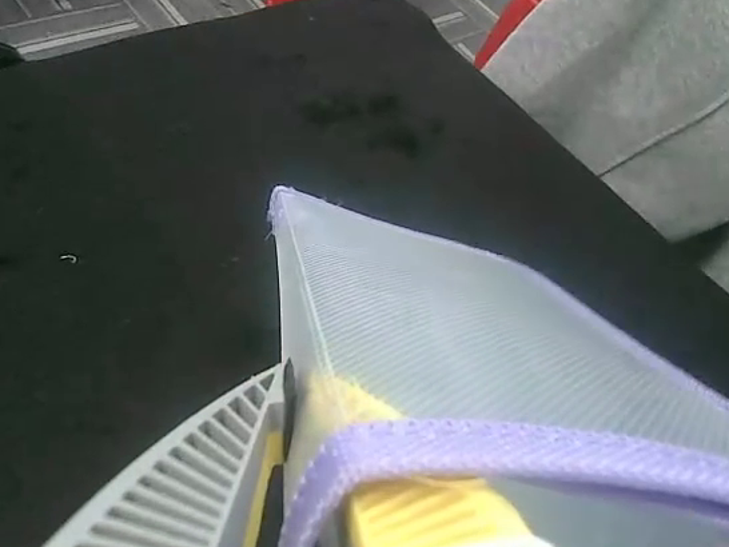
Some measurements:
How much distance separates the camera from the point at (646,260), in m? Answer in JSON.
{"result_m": 0.391}
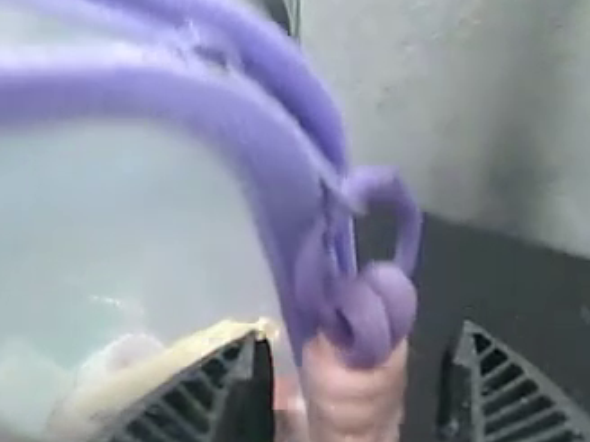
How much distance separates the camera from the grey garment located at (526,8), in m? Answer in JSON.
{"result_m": 0.452}
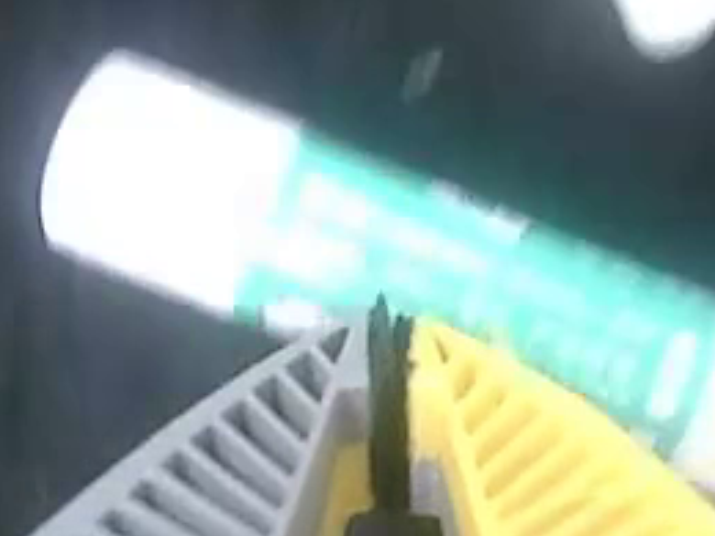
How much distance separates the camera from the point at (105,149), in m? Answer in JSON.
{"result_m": 0.136}
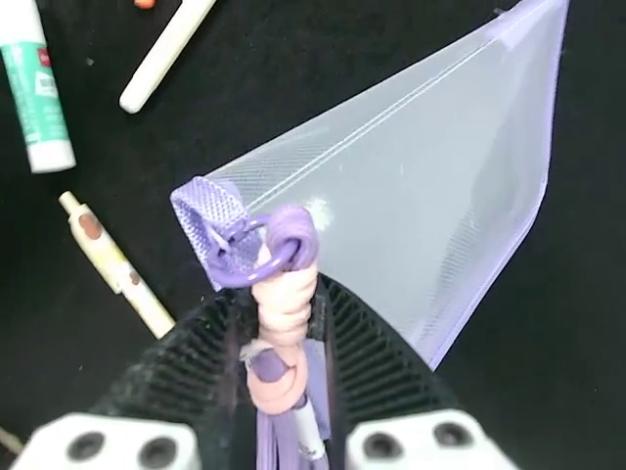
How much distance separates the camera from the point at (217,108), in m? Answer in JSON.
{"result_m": 0.250}
